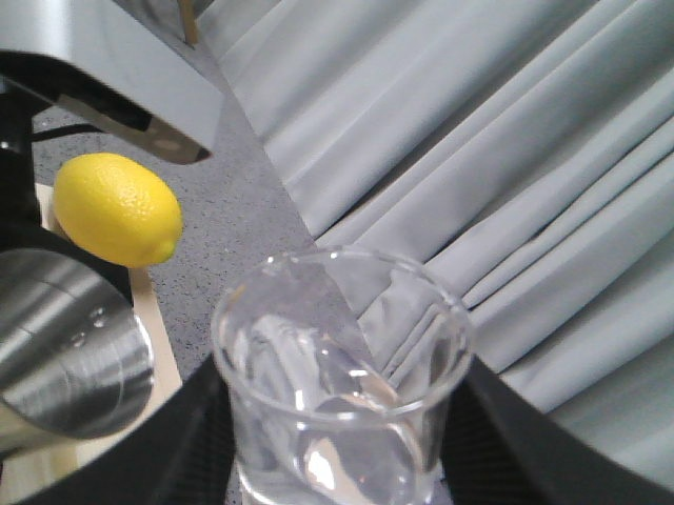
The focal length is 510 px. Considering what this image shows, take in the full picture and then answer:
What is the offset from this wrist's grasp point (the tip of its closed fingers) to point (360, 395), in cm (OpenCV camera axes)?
(0.4, 0.7, 1.4)

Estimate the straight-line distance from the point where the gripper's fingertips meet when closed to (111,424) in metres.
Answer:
0.063

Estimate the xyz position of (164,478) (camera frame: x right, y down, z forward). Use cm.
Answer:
(-2.3, 3.1, 6.8)

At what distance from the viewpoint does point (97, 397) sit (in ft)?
0.469

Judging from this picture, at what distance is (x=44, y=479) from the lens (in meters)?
0.235

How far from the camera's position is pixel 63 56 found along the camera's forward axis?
0.120 metres

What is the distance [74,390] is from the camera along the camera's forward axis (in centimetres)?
14.5

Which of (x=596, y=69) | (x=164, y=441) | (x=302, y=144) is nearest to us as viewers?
(x=164, y=441)

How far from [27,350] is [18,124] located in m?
0.076

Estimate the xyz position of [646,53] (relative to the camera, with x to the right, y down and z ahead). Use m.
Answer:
(0.321, -0.198, 0.548)

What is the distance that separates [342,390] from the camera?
130mm

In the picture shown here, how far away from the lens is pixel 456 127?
616 mm

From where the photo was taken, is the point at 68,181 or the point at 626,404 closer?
the point at 68,181

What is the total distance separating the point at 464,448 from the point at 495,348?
0.500 m

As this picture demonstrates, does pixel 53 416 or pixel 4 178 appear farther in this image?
pixel 4 178

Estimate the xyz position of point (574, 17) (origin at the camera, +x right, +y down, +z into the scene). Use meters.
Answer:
(0.266, -0.255, 0.592)

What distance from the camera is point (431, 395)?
9.1 centimetres

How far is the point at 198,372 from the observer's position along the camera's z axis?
10.0 centimetres

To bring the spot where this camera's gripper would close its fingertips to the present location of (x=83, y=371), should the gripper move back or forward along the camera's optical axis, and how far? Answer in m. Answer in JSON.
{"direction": "forward", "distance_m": 0.032}

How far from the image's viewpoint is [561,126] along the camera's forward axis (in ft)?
1.913

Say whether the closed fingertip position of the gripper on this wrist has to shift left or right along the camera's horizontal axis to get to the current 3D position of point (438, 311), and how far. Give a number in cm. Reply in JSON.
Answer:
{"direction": "right", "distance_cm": 2.0}

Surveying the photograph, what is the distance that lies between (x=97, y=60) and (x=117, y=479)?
98mm

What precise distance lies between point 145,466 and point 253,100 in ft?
2.612

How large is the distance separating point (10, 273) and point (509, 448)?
0.446 ft

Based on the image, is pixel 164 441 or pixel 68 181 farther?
pixel 68 181

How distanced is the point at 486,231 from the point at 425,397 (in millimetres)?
514

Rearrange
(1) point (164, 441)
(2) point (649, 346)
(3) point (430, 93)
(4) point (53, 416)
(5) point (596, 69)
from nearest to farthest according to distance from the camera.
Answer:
(1) point (164, 441)
(4) point (53, 416)
(2) point (649, 346)
(5) point (596, 69)
(3) point (430, 93)
